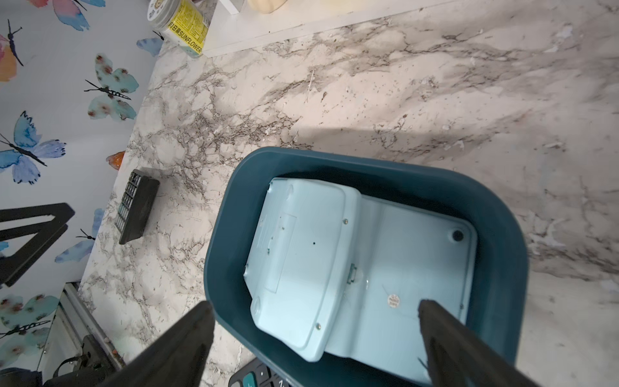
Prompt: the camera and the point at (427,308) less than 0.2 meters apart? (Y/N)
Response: Y

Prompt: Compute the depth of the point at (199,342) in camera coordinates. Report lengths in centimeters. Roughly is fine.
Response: Estimated at 9 centimeters.

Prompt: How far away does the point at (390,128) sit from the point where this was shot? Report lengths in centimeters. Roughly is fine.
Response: Somewhere near 23 centimeters.

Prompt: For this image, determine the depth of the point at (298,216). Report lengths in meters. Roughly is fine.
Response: 0.17 meters or so.

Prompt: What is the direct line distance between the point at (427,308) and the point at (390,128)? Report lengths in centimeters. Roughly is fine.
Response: 18 centimeters

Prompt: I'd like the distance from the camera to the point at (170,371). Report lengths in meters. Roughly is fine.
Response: I'd estimate 0.08 meters.

